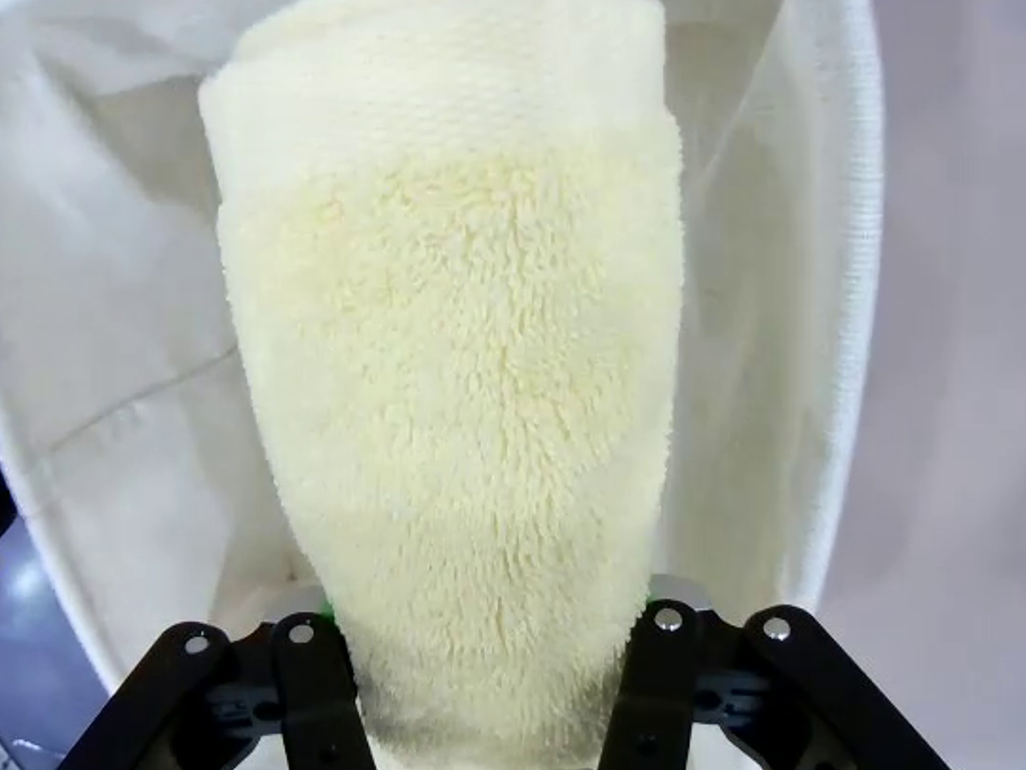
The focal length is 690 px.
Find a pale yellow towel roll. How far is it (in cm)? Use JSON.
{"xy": [445, 139], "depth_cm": 7.7}
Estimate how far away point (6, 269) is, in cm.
16.3
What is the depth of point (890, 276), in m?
0.233
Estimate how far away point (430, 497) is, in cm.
9.2
